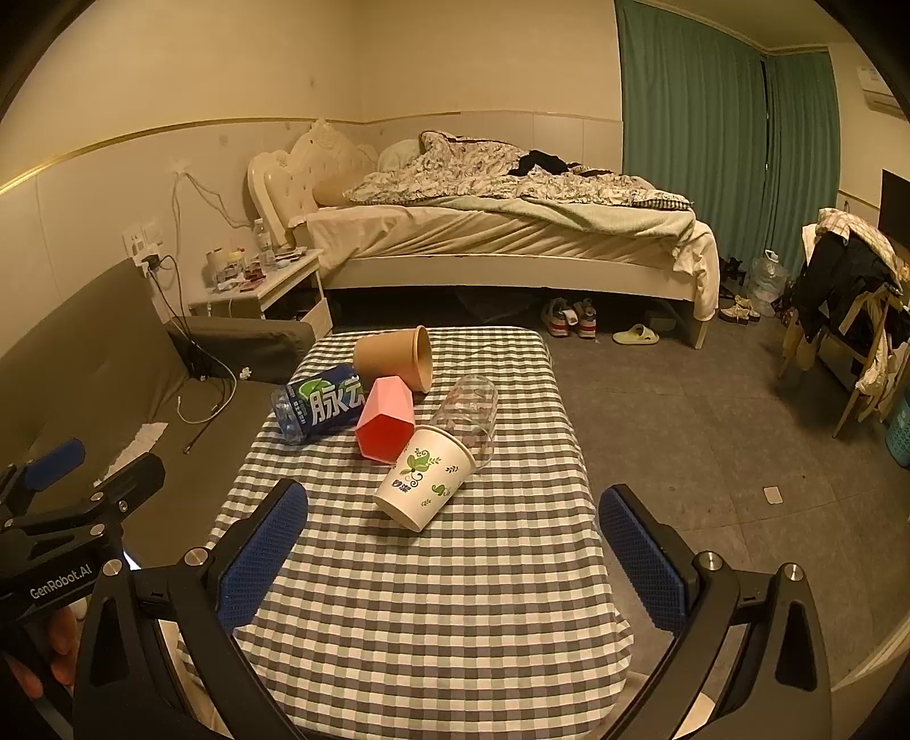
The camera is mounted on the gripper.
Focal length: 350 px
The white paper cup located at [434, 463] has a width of 58 millimeters.
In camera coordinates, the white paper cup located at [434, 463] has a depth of 300 millimeters.
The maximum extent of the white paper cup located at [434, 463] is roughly 91 millimeters.
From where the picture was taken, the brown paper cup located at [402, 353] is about 425 millimeters away.
